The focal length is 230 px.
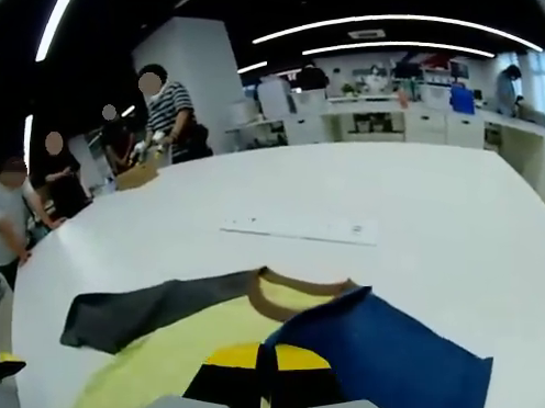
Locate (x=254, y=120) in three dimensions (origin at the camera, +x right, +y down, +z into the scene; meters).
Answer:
(-0.189, -0.933, 2.461)

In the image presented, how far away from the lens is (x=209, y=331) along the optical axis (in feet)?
0.76

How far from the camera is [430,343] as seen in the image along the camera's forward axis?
152 millimetres

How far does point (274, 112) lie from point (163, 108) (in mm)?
1179

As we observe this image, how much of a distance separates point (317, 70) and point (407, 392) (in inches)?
180.26

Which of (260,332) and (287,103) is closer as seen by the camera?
(260,332)

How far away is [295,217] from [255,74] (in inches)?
209.21

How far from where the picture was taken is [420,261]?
25.7cm

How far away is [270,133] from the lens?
3.25 m

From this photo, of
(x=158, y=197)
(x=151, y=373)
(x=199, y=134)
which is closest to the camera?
(x=151, y=373)

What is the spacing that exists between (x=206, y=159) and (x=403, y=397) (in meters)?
1.23

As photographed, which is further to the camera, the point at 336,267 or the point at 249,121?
the point at 249,121

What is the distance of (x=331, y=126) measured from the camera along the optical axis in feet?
7.73

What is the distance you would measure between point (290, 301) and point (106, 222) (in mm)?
827

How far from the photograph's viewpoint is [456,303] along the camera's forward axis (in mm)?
183

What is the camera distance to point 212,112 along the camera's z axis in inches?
102.37

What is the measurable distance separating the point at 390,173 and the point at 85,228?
1140 millimetres

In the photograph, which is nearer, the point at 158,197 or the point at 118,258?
the point at 118,258

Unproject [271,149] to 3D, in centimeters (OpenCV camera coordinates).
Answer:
(-0.1, -23.7, 100.0)

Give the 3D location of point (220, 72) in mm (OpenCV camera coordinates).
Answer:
(-661, -1784, 2723)

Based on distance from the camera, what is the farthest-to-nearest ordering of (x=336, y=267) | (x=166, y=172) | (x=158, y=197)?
(x=166, y=172)
(x=158, y=197)
(x=336, y=267)

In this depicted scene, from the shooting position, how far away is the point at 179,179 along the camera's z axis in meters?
0.94

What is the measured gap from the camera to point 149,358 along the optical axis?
0.20m
